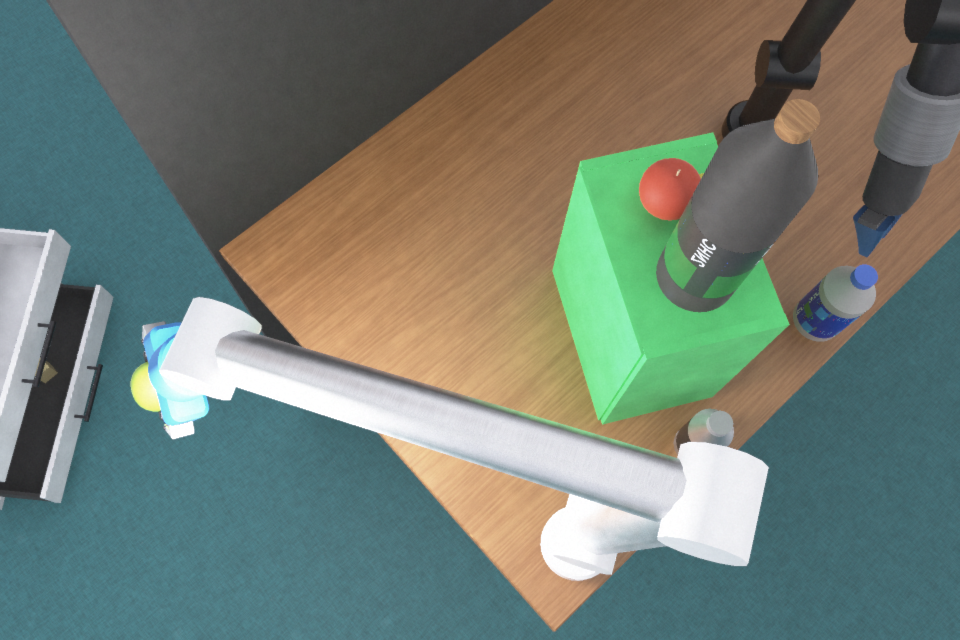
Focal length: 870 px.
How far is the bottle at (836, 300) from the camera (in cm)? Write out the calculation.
True size ≈ 6.7 cm
Edges: (819, 282), (855, 319)
Size in pixels = √((855 − 819)² + (319 − 282)²) = 52 px
Distance from the camera = focal length × true size ÷ size in pixels = 870 × 6.7 ÷ 52 = 112.1 cm
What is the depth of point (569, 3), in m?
1.449
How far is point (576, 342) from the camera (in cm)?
123.2
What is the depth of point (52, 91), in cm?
244.5
